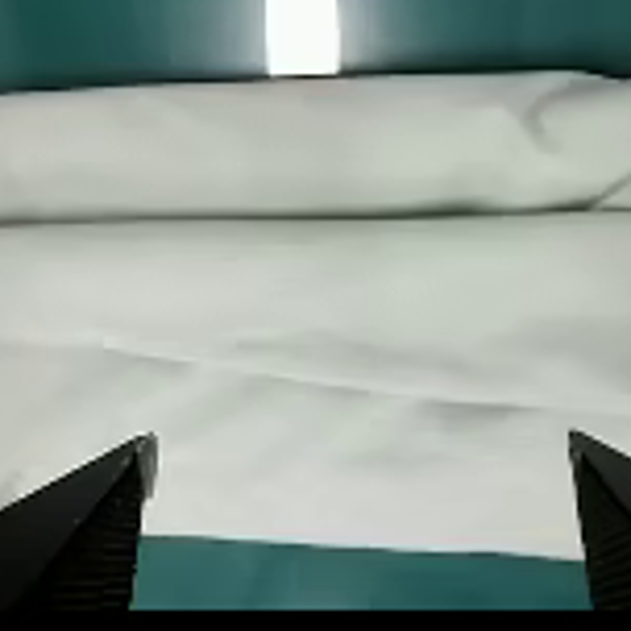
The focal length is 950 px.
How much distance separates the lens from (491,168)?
0.977ft

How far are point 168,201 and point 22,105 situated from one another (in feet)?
0.201

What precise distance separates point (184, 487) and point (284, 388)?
0.067m

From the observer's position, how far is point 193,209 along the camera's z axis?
0.334 m

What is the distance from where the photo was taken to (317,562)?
0.377 m

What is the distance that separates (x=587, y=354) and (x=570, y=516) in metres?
0.065

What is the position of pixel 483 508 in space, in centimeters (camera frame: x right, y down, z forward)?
(6.1, 7.0, 34.3)

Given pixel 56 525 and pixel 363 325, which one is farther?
pixel 363 325

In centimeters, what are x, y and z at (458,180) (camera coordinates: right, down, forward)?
(4.6, -4.3, 30.3)

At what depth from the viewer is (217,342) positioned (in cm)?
34.2

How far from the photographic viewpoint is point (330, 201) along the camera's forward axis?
31.7cm

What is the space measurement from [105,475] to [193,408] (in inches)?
8.39

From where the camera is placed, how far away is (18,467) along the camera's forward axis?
0.397 m

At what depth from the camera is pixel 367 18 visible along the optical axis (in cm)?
29.8

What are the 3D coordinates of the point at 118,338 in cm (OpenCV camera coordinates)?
(-7.4, 0.9, 35.4)

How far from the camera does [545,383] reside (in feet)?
1.031

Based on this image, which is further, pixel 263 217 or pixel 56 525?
pixel 263 217

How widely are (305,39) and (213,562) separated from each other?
0.213 metres

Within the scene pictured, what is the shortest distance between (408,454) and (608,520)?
19.7 cm

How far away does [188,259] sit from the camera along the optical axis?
336 millimetres

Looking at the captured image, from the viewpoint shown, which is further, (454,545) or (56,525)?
(454,545)
